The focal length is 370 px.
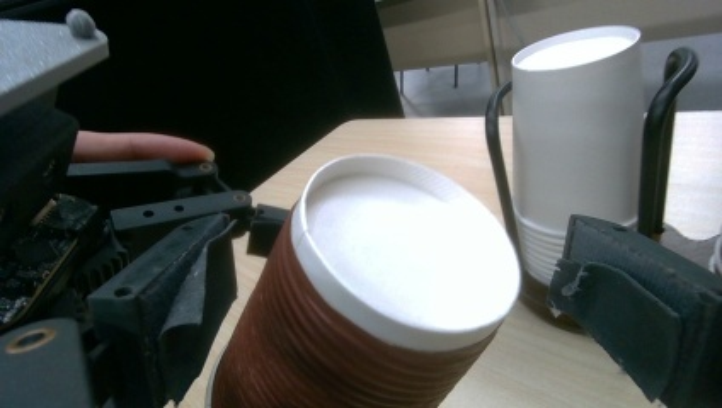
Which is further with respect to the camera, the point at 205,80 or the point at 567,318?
the point at 205,80

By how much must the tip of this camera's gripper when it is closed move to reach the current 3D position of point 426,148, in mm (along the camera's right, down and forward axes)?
(74, -76, 355)

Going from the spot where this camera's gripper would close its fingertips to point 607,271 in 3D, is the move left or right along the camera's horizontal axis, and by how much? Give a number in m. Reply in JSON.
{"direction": "right", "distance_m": 0.041}

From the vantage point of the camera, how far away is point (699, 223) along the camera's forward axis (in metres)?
0.247

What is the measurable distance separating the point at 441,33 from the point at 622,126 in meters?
1.688

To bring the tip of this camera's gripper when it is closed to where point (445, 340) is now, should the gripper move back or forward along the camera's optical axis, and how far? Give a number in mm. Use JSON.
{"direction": "back", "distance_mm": 33}

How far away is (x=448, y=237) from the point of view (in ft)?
0.323

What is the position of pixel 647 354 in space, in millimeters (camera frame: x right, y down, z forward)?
(53, 28, 68)

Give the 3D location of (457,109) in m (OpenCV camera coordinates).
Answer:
(0.549, -0.536, 2.098)

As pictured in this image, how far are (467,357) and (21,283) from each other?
0.376 feet

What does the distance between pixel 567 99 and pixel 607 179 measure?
0.150 ft

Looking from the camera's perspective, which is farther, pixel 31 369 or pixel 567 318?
pixel 567 318

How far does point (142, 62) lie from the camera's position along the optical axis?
116.9 centimetres

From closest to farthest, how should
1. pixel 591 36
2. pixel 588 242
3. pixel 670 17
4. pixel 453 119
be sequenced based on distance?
pixel 588 242 < pixel 591 36 < pixel 453 119 < pixel 670 17

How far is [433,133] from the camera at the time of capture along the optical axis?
497 mm

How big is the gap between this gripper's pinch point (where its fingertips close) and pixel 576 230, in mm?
49

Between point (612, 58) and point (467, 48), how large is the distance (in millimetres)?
1660

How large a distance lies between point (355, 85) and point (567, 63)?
1447 millimetres

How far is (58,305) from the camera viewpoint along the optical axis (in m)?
0.103

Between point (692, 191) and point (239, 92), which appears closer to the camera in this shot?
point (692, 191)

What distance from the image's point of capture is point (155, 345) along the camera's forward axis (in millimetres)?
61

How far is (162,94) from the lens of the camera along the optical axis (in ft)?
3.994

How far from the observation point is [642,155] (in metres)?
0.158

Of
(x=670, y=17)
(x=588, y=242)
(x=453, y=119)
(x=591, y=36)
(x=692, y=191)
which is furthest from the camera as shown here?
(x=670, y=17)

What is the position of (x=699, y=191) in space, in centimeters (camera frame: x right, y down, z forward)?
(24.8, -0.9, 26.9)

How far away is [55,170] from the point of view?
0.100 meters

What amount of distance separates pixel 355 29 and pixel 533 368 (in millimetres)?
1427
